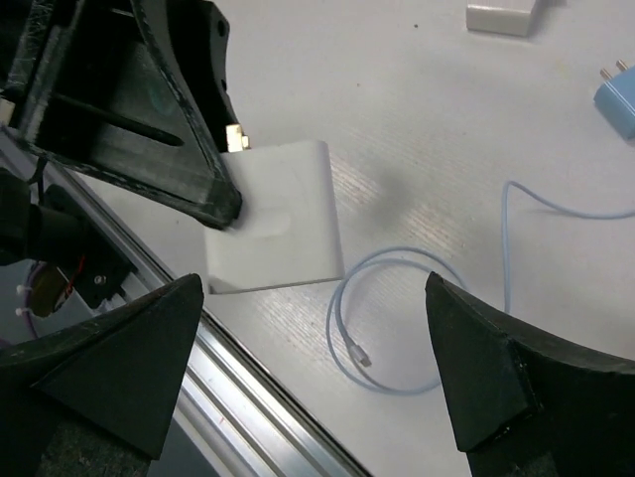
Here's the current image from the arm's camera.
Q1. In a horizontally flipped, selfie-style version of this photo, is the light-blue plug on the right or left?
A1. left

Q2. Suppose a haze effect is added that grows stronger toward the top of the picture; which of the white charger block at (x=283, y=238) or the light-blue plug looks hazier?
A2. the light-blue plug

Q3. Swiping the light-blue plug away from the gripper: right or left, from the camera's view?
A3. right

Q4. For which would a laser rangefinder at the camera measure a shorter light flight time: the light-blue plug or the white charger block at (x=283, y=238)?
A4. the white charger block

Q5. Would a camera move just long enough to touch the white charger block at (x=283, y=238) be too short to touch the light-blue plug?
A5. yes

